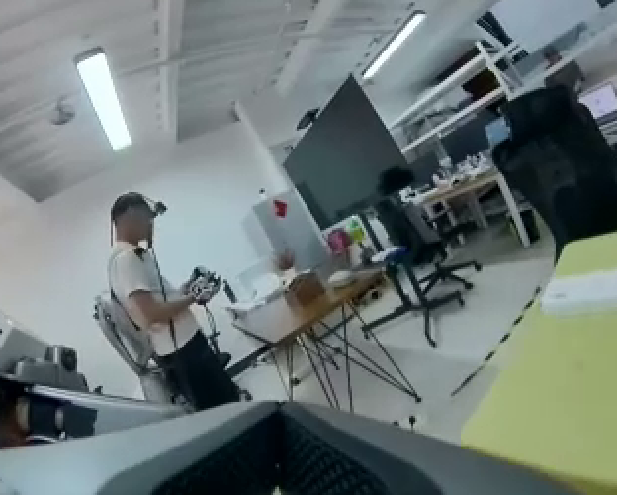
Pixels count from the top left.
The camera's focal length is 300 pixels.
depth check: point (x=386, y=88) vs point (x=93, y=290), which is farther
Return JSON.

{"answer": "point (x=386, y=88)"}

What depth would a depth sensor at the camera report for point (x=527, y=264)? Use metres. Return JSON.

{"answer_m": 2.11}

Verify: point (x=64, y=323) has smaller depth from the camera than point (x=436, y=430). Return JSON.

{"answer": false}

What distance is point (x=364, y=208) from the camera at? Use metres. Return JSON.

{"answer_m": 2.06}

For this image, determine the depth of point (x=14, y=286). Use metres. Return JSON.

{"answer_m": 2.26}

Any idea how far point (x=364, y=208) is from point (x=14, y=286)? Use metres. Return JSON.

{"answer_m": 3.49}

